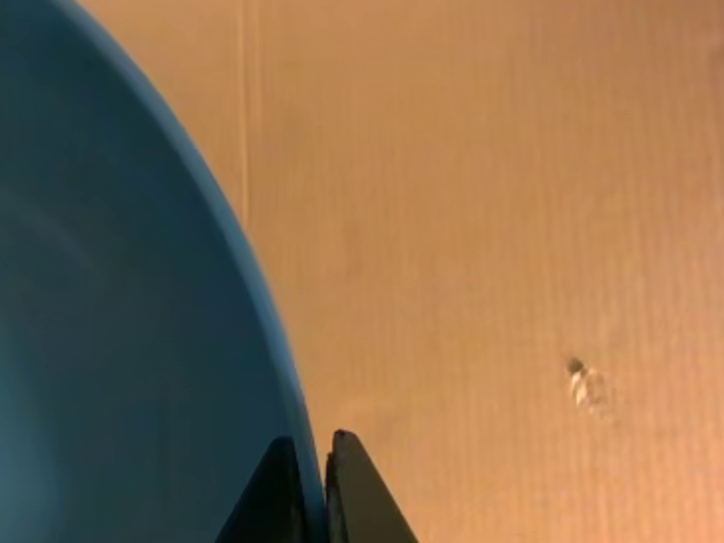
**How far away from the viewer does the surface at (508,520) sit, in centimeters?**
36 cm

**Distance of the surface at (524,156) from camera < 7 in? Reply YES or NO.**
NO

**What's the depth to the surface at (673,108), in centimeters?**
34 cm

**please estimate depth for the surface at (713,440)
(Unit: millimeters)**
333 mm

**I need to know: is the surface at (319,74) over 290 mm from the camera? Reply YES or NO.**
YES

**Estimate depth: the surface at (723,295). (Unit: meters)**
0.33 m

